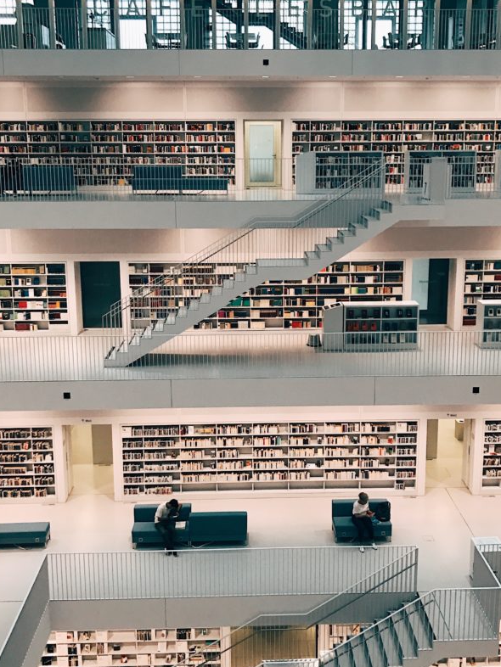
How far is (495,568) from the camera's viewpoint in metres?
10.4

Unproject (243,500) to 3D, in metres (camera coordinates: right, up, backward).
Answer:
(-0.12, -2.81, -13.80)

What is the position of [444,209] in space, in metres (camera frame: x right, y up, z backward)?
(3.00, 1.92, -12.71)

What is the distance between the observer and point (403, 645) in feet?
33.0

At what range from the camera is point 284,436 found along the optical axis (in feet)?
45.6

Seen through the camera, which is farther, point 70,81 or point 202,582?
point 70,81

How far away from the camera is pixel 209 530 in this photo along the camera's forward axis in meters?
11.8

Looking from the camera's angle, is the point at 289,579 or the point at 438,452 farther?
the point at 438,452

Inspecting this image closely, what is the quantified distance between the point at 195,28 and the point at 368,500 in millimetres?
9106

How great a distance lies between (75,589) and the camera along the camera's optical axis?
427 inches

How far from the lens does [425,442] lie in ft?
45.4

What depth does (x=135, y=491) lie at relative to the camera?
13922 mm

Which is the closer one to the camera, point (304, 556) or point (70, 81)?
point (304, 556)

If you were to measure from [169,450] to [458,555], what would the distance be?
16.4 ft

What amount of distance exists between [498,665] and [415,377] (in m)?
4.46

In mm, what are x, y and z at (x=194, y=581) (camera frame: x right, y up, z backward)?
(-759, -3341, -11025)

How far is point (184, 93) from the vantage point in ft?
48.1

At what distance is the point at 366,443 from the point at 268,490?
1854mm

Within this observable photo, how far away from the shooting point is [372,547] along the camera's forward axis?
1148cm

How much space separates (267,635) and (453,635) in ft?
7.94

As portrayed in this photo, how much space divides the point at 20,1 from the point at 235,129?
423cm
